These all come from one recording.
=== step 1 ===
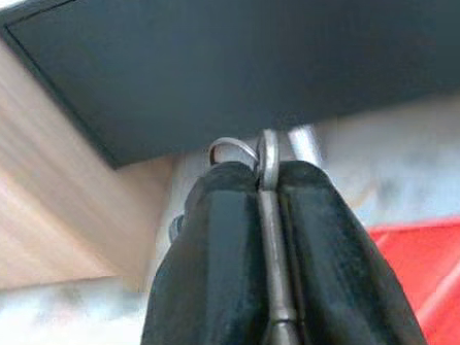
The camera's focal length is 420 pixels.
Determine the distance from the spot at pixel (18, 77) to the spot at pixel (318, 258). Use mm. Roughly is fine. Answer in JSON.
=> {"result_mm": 692}
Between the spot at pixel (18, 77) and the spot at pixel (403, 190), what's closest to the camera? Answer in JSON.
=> {"result": "spot at pixel (18, 77)"}
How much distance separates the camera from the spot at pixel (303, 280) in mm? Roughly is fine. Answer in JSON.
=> {"result_mm": 62}
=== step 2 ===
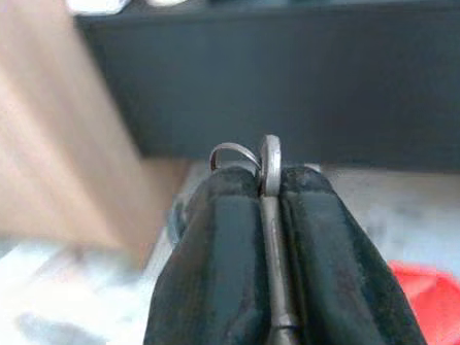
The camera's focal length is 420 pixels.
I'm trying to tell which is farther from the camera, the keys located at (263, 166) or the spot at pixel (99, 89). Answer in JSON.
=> {"result": "spot at pixel (99, 89)"}
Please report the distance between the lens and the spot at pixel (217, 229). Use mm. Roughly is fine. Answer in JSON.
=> {"result_mm": 67}
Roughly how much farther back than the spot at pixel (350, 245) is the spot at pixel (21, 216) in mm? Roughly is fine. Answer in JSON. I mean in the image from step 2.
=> {"result_mm": 889}
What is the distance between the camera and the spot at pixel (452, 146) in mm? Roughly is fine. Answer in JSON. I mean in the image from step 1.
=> {"result_mm": 828}
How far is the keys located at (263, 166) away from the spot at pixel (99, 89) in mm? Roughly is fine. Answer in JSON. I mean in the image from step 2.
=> {"result_mm": 776}
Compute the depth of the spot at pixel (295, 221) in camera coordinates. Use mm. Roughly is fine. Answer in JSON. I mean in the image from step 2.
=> {"result_mm": 72}
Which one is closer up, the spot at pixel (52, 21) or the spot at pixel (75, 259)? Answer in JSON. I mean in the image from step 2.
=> {"result": "spot at pixel (52, 21)"}
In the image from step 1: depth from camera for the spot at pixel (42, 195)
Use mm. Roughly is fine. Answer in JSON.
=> {"result_mm": 659}
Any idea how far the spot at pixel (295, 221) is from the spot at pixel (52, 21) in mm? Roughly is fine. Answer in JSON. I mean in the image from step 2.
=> {"result_mm": 726}
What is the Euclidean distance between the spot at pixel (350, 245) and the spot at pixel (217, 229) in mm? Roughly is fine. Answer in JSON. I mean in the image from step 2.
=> {"result_mm": 21}
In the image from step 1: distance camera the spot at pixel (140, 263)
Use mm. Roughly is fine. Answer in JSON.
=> {"result_mm": 849}
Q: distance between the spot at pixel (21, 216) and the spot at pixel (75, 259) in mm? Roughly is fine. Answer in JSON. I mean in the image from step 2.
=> {"result_mm": 182}
